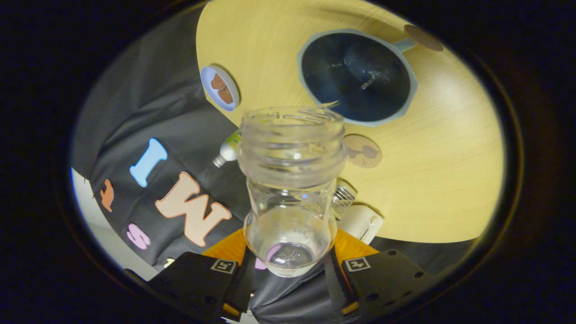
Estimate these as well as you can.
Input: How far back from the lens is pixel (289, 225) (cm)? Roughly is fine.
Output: 9cm.
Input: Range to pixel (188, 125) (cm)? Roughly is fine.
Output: 60cm.
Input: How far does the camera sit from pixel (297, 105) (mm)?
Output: 285mm.
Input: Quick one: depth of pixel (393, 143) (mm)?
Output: 206mm.
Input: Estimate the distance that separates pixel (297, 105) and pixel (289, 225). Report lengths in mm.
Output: 274mm.
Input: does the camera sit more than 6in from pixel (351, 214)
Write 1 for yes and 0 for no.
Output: 1
